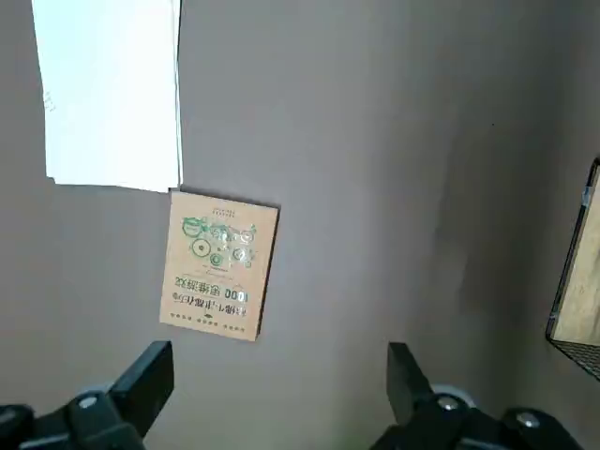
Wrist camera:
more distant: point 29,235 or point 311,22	Point 29,235.
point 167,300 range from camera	620 mm.
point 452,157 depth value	556 mm.
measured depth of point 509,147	547 mm.
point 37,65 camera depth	567 mm.
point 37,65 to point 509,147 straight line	744 mm.
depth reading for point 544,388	618 mm.
